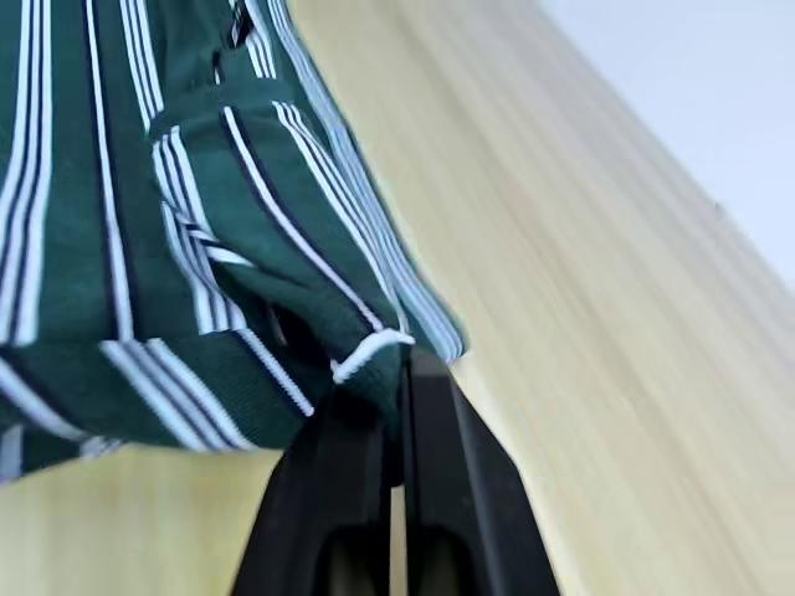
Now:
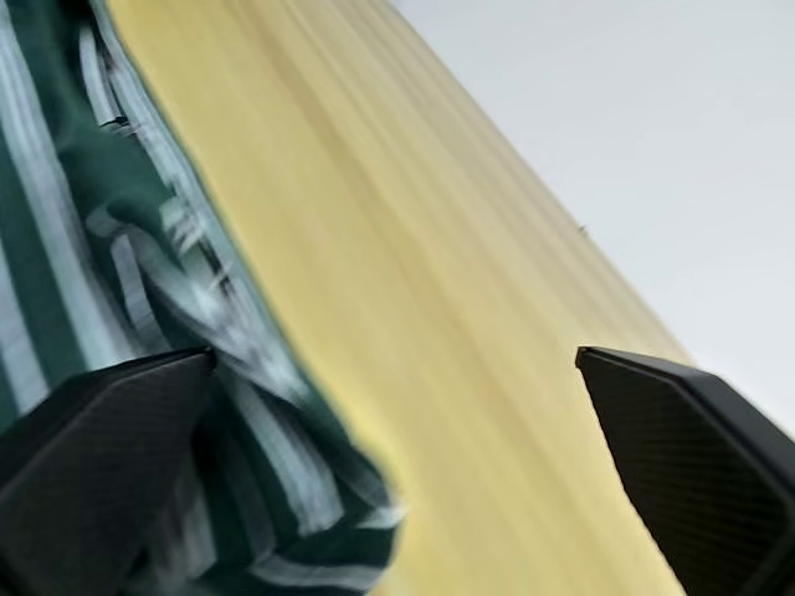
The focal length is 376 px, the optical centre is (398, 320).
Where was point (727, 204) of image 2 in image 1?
out of view
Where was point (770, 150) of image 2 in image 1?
out of view
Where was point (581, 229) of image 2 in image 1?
[717, 205]
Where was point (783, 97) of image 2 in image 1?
out of view
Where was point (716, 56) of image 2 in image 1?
out of view
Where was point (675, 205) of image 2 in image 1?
out of view
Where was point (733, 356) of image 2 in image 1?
out of view
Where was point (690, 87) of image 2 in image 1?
out of view
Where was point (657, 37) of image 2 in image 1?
out of view
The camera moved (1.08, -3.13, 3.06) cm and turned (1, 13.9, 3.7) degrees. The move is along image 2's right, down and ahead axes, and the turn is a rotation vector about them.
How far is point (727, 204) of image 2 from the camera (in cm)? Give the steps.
In image 1: out of view, so can't triangulate
Estimated depth ≈ 51.0 cm
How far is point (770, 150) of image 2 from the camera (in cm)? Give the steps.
In image 1: out of view, so can't triangulate
Estimated depth ≈ 47.4 cm
